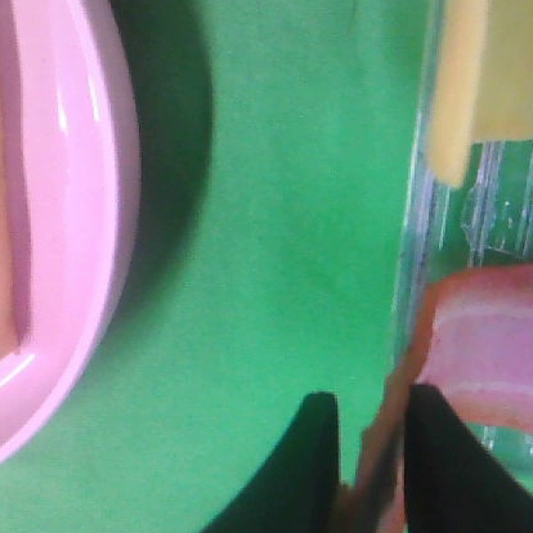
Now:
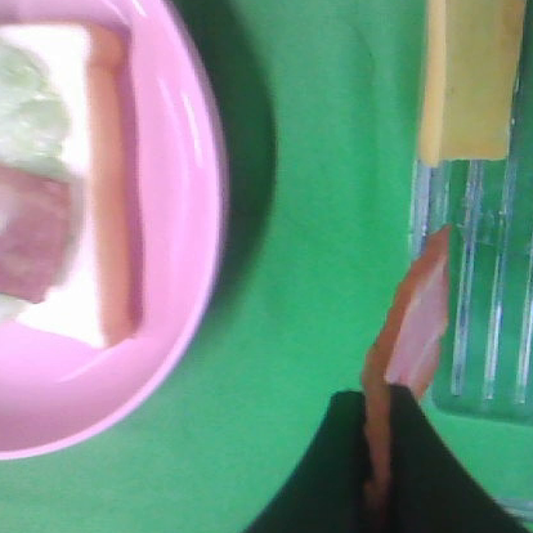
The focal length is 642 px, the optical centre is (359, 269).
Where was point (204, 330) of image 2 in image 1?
[118, 347]
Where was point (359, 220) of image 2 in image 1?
[328, 213]
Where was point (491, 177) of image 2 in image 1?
[512, 163]
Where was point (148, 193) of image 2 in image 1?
[34, 165]
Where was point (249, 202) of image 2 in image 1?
[176, 182]
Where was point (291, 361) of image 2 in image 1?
[235, 390]
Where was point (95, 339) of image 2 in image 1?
out of view
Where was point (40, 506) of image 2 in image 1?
out of view
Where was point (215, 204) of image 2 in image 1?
[120, 190]
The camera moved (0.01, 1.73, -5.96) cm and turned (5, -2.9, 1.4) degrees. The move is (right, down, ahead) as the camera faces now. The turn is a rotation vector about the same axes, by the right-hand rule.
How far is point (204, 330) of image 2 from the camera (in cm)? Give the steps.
In image 1: (118, 347)
Lens distortion: small
Corrected for the turn = (118, 347) rotated by (-5, 2.9, -1.4) degrees = (154, 408)
Parallax in y = 408 - 330 = 78 px
Pixels from centre = 408 - 269 = 139 px
Depth = (focal length × move down - pixels from centre × move ahead) / parallax = (642 × 1.73 - 139 × (-5.96)) / 78 = (1110.66 - (-828.44)) / 78 = 1939.1 / 78 = 24.9 cm
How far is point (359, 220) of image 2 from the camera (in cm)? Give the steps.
In image 1: (328, 213)
Lens distortion: small
Corrected for the turn = (328, 213) rotated by (-5, 2.9, -1.4) degrees = (360, 270)
Parallax in y = 270 - 220 = 50 px
Pixels from centre = 270 - 269 = 1 px
Depth = (focal length × move down - pixels from centre × move ahead) / parallax = (642 × 1.73 - 1 × (-5.96)) / 50 = (1110.66 - (-5.96)) / 50 = 1116.62 / 50 = 22.3 cm
